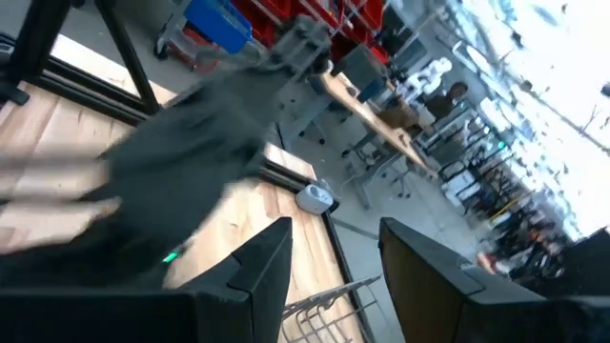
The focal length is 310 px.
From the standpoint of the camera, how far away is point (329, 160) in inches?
131.82

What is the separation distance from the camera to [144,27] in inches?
92.64

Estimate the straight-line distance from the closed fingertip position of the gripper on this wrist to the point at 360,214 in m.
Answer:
2.995

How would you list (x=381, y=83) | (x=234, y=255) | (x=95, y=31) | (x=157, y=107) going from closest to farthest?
(x=234, y=255)
(x=157, y=107)
(x=95, y=31)
(x=381, y=83)

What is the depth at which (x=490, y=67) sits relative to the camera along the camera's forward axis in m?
4.753

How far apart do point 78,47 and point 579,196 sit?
229.63 inches

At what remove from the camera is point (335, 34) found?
11.606ft

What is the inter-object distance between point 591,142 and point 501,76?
1.479m

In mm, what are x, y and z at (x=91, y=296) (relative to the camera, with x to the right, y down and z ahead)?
(-25, 14, 35)

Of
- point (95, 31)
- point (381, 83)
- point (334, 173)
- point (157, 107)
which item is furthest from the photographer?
point (334, 173)

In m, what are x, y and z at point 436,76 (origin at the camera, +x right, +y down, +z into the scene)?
(1.344, -0.997, 3.182)

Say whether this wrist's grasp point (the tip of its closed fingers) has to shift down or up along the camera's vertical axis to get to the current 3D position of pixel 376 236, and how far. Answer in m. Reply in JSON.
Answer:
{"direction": "down", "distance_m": 0.591}

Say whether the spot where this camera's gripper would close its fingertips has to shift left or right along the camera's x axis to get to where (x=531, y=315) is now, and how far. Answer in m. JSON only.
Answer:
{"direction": "right", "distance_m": 0.021}

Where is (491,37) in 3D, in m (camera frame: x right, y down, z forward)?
(2.816, -2.060, 4.658)

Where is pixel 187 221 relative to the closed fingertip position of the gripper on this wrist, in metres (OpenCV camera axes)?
(-0.081, 0.010, 0.074)

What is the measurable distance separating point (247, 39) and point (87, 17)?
3.328 ft

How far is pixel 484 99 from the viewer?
15.898ft

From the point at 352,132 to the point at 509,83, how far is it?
2.604 metres

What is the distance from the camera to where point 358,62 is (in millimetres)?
2815

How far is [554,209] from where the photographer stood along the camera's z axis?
4632 millimetres

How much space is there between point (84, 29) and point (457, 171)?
519.0 centimetres

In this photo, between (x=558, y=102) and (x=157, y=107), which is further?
(x=558, y=102)

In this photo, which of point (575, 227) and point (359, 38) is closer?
point (359, 38)

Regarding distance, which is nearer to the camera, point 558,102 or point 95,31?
point 95,31

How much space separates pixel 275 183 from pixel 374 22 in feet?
10.759

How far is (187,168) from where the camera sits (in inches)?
7.61

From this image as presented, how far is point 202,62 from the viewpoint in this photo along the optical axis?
247.5 cm
